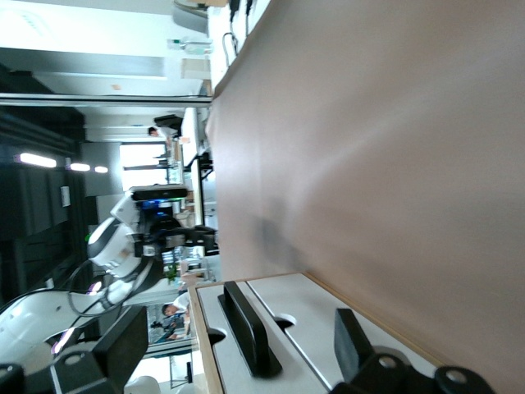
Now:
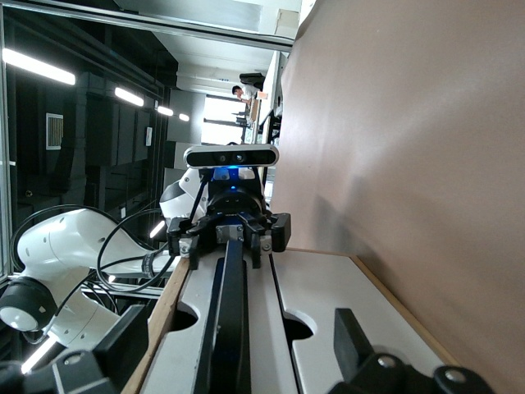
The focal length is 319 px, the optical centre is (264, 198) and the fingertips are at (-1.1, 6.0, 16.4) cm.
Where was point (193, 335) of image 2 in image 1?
[229, 342]
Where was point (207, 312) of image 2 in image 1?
[230, 328]
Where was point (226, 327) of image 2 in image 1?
[255, 326]
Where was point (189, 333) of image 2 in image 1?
[227, 341]
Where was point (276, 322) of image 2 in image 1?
[271, 323]
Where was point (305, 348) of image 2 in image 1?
[294, 334]
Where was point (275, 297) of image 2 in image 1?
[263, 308]
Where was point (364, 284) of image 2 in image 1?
[317, 289]
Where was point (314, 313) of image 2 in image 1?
[292, 313]
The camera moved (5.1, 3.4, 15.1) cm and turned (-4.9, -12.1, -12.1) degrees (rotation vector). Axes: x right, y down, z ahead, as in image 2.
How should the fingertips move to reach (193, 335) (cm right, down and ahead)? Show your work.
Same point in image 1: (229, 342)
Lens distortion: small
Without the rotation = (229, 342) rotated by (4.9, 12.1, 12.1) degrees = (271, 306)
Disparity in x = 271 − 193 = 78 px
Pixels from centre = 271 − 264 = 7 px
Depth = (focal length × move right − pixels from centre × move ahead) / disparity = (319 × 5.1 − 7 × 15.1) / 78 = (1626.9 − 105.7) / 78 = 1521.2 / 78 = 19.5 cm
Right of the camera = (x − centre x) × depth / focal length = (193 − 264) × 19.5 / 319 = -4.3 cm
Down from the camera = (y − centre y) × depth / focal length = (335 − 198) × 19.5 / 319 = 8.4 cm
Offset = (right, down, depth) − fingertips = (-4.3, 8.4, 19.5) − (-1.1, 6.0, 16.4) = (-3.2, 2.4, 3.1) cm
Would the fingertips close on that exact spot? no
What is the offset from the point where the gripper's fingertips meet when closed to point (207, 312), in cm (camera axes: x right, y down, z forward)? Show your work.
Same point in image 1: (230, 328)
Lens distortion: small
Without the rotation = (230, 328) rotated by (4.9, 12.1, 12.1) degrees = (274, 294)
Disparity in x = 274 − 207 = 67 px
Pixels from centre = 274 − 264 = 10 px
Depth = (focal length × move right − pixels from centre × move ahead) / disparity = (319 × 5.1 − 10 × 15.1) / 67 = (1626.9 − 151) / 67 = 1475.9 / 67 = 22.0 cm
Right of the camera = (x − centre x) × depth / focal length = (207 − 264) × 22.0 / 319 = -3.9 cm
Down from the camera = (y − centre y) × depth / focal length = (312 − 198) × 22.0 / 319 = 7.9 cm
Offset = (right, down, depth) − fingertips = (-3.9, 7.9, 22.0) − (-1.1, 6.0, 16.4) = (-2.8, 1.9, 5.6) cm
Would the fingertips close on that exact spot? no
